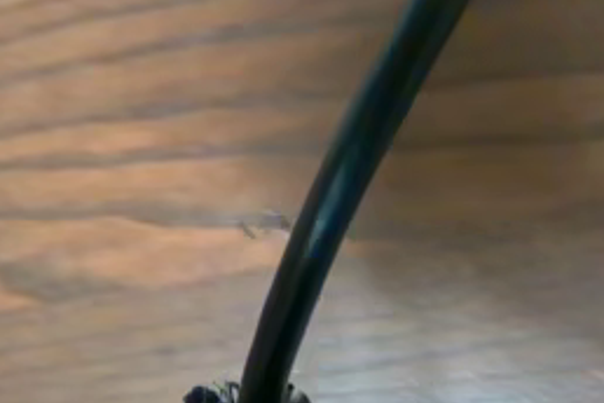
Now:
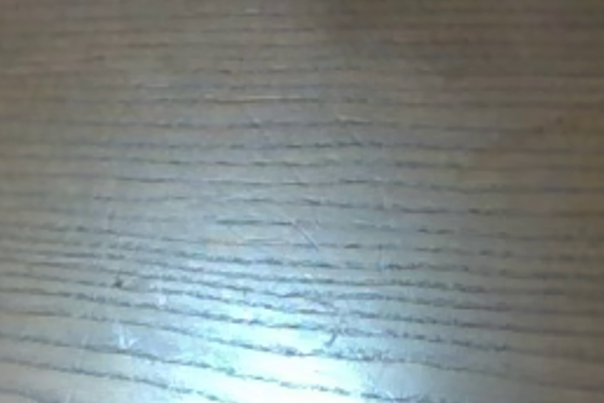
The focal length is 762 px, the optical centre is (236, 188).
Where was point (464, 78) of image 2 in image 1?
out of view
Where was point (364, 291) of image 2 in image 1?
out of view
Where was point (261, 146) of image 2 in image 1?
out of view
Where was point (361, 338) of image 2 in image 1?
out of view
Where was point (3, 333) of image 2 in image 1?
out of view
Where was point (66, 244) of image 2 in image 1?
out of view
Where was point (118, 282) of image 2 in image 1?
out of view
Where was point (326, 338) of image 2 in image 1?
out of view
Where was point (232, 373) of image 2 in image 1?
out of view
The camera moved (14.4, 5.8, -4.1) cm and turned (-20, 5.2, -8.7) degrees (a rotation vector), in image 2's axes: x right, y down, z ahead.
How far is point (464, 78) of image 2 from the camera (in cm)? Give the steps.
Same point in image 1: out of view, so can't triangulate
Depth ≈ 18.7 cm
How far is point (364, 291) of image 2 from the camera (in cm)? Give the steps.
Same point in image 1: out of view, so can't triangulate
Depth ≈ 20.4 cm
